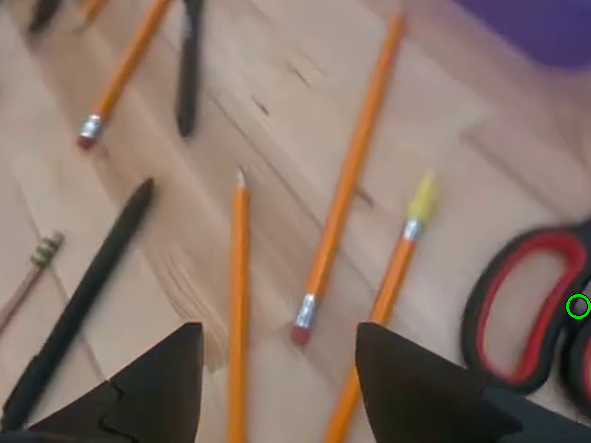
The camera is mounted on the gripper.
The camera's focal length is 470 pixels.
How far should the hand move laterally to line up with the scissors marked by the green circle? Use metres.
0.117 m right, roughly.
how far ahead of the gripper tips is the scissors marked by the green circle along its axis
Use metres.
Close to 0.060 m.
